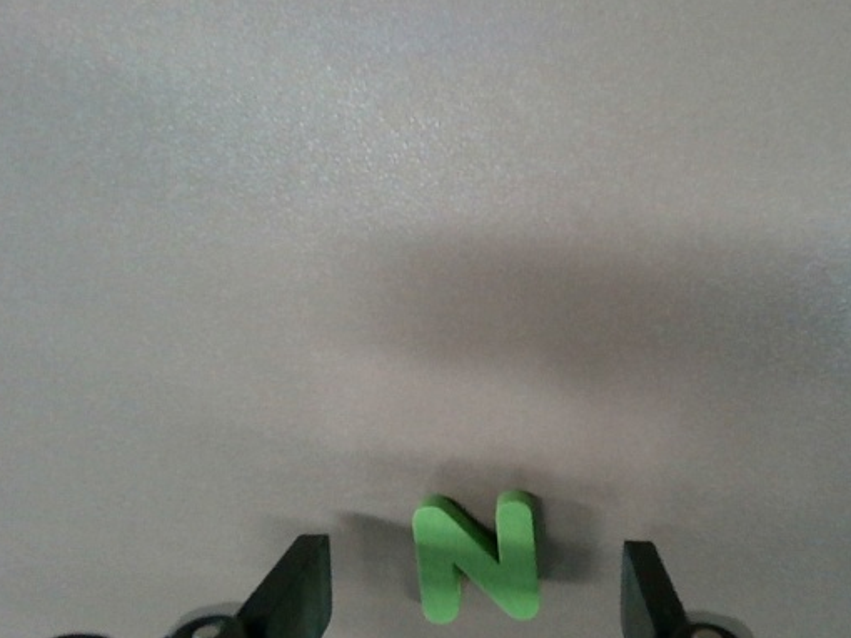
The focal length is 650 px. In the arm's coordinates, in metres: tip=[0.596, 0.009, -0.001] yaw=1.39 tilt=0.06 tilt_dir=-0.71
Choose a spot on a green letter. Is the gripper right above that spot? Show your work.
Green letter: pixel (453, 546)
Spot straight below the gripper: (475, 582)
Offset right in the image: about -0.004 m
Offset up in the image: about 0.011 m
Image right, in the arm's axes = (cos(yaw), sin(yaw)) = (cos(1.39), sin(1.39)) = (0.180, 0.984)
Image up, in the arm's axes = (-sin(yaw), cos(yaw)) = (-0.984, 0.180)
Move = offset right * image right + offset up * image up = -0.004 * (0.180, 0.984) + 0.011 * (-0.984, 0.180) = (-0.012, -0.002) m
Goal = tip + move = (0.596, 0.009) + (-0.012, -0.002) = (0.584, 0.007) m
Length of the move = sqrt((-0.012)^2 + (-0.002)^2) = 0.012 m
Lined up (within 0.02 m)? 0.012 < 0.02, so yes
